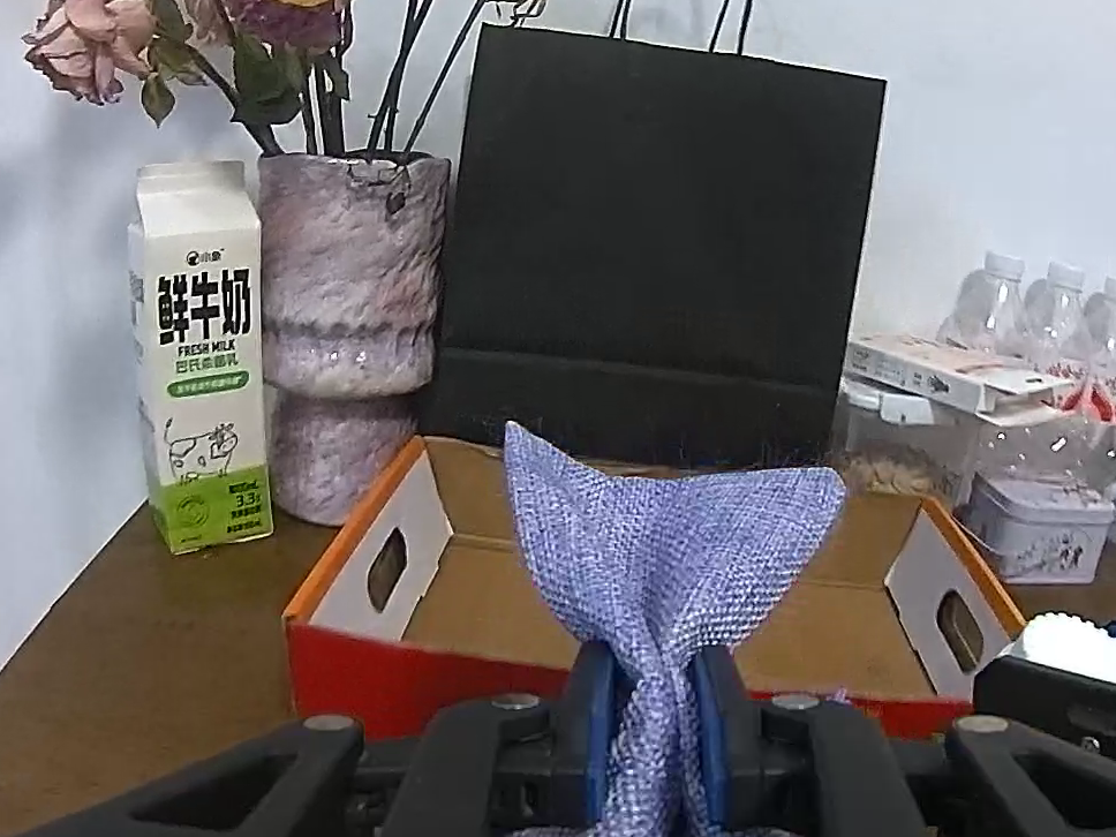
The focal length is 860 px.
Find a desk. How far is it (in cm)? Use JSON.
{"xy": [83, 675], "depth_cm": 35.0}
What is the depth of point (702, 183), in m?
0.499
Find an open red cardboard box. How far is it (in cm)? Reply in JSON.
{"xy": [420, 669], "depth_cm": 31.3}
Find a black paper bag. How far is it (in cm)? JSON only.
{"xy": [661, 238], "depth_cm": 50.8}
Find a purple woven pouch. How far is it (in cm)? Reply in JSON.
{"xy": [661, 585], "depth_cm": 16.5}
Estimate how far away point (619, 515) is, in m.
0.181
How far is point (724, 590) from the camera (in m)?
0.165
